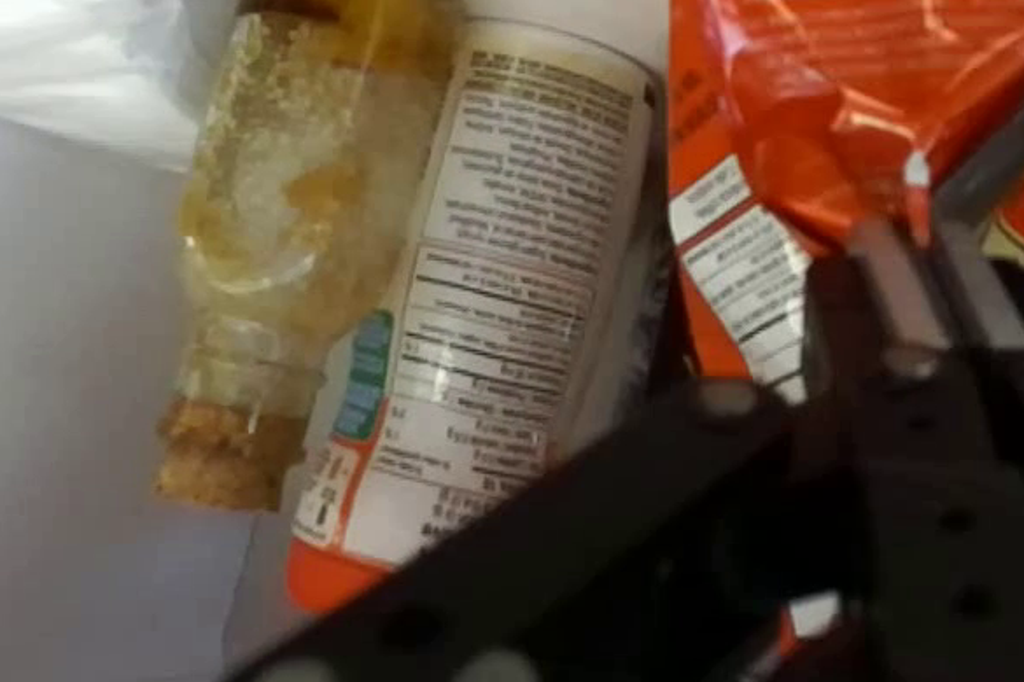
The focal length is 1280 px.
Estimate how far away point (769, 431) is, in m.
0.116
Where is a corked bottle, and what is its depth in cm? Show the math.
Location: (314, 142)
Endpoints: (184, 194), (399, 257)
Size in pixels = √((399 − 184)² + (257 − 194)²) = 224 px
True size ≈ 4.7 cm
Depth = focal length × true size / size in pixels = 1280 × 4.7 / 224 = 26.9 cm
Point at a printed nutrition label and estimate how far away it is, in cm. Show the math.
Location: (517, 250)
Endpoints: (407, 290), (588, 333)
Size in pixels = √((588 − 407)² + (333 − 290)²) = 186 px
True size ≈ 4.3 cm
Depth = focal length × true size / size in pixels = 1280 × 4.3 / 186 = 29.6 cm
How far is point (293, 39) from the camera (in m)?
0.278
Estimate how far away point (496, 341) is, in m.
0.295
